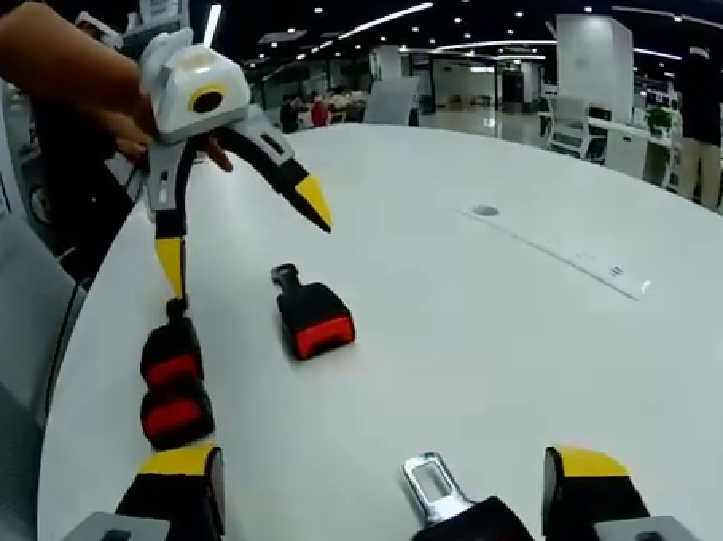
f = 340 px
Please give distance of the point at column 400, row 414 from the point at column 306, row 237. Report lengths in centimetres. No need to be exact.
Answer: approximately 31 cm
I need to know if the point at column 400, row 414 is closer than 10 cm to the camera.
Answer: no
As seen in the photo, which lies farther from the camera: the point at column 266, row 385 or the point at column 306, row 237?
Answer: the point at column 306, row 237
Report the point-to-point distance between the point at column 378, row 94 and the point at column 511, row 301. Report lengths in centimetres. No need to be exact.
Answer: approximately 184 cm
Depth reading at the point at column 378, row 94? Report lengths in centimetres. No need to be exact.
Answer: approximately 179 cm
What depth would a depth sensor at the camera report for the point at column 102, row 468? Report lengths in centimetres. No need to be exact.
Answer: approximately 16 cm
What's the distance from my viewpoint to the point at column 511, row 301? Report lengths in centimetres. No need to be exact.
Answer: approximately 29 cm
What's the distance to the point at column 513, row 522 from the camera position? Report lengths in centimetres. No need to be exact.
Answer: approximately 10 cm
